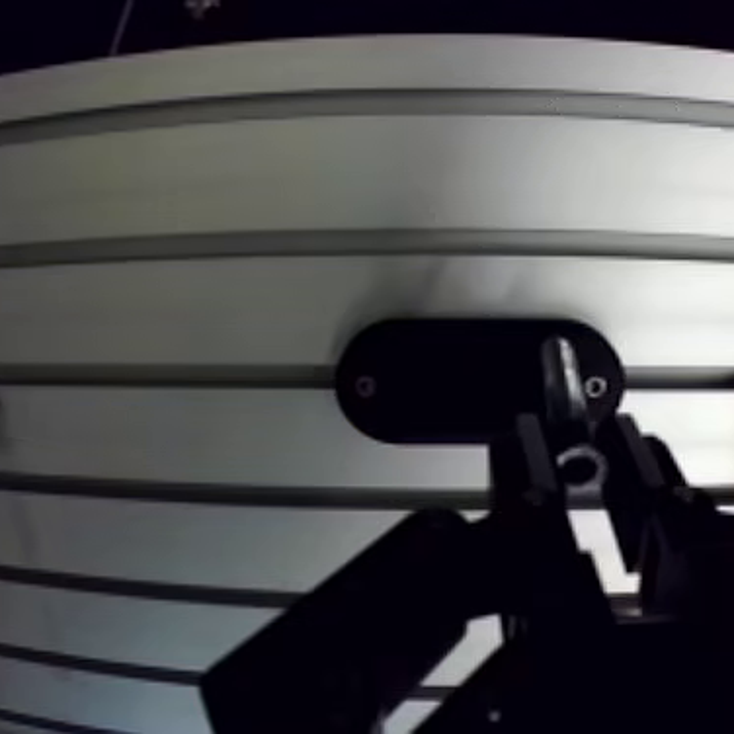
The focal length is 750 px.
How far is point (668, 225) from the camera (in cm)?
25.8
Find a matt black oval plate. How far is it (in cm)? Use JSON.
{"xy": [440, 375], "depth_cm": 25.8}
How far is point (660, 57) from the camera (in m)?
0.24
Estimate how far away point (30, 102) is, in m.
0.25
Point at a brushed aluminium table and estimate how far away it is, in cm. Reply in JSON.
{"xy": [205, 174], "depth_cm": 25.5}
